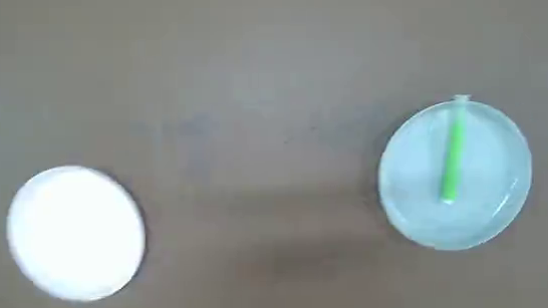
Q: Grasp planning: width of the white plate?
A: approximately 0.20 m
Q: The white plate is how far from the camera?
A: approximately 0.53 m
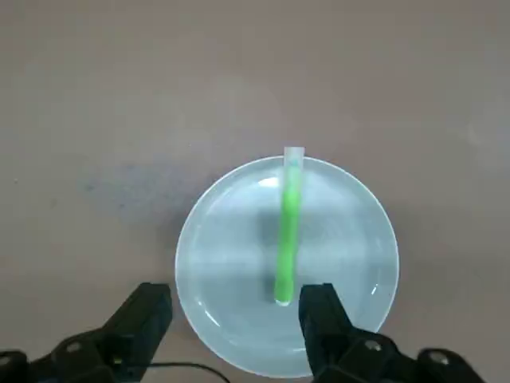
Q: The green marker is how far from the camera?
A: approximately 0.26 m
